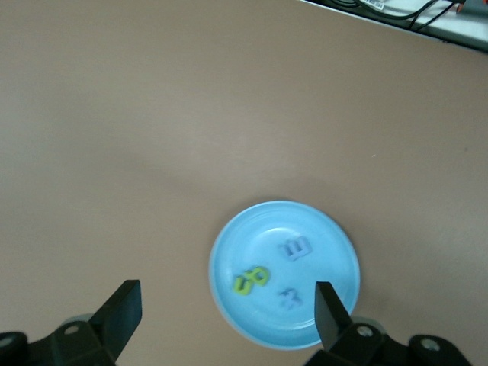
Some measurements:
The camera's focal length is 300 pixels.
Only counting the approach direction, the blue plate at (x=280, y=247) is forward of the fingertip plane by 248 mm.
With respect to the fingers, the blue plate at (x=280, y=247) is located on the right.
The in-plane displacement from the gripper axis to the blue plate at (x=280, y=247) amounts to 57 mm to the right and 46 mm down.
